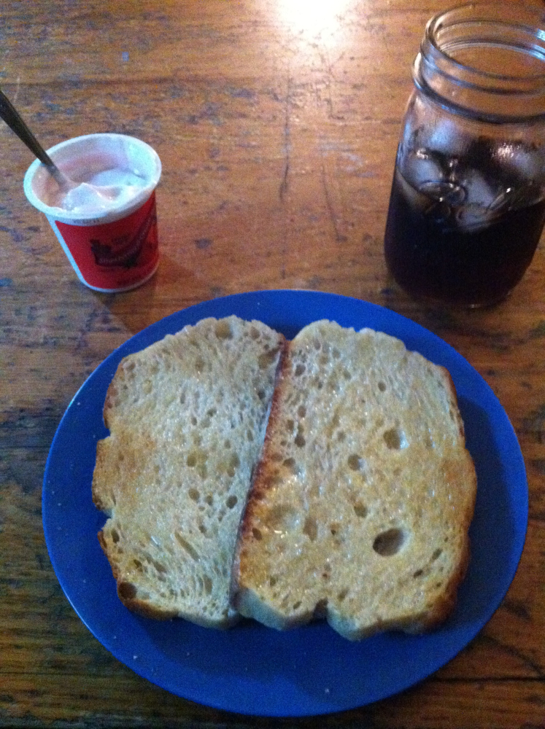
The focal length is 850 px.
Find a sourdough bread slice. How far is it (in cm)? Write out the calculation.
Position in the image: (357, 490)
Edges: (341, 634), (374, 332)
Span in the image = √((374 - 341)² + (634 - 332)²) = 304 px
True span ≈ 14.0 cm
Depth = focal length × true span / span in the image = 850 × 14.0 / 304 = 39.1 cm
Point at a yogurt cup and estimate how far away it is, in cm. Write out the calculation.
Position in the image: (109, 224)
Edges: (83, 136), (125, 289)
Span in the image = √((125 - 83)² + (289 - 136)²) = 159 px
True span ≈ 8.9 cm
Depth = focal length × true span / span in the image = 850 × 8.9 / 159 = 47.6 cm
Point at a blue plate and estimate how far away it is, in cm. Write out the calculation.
Position in the image: (251, 644)
Edges: (58, 575), (524, 509)
Span in the image = √((524 - 58)² + (575 - 509)²) = 471 px
True span ≈ 20.7 cm
Depth = focal length × true span / span in the image = 850 × 20.7 / 471 = 37.4 cm
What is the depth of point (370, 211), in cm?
53.9
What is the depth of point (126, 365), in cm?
43.5
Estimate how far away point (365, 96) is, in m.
0.607
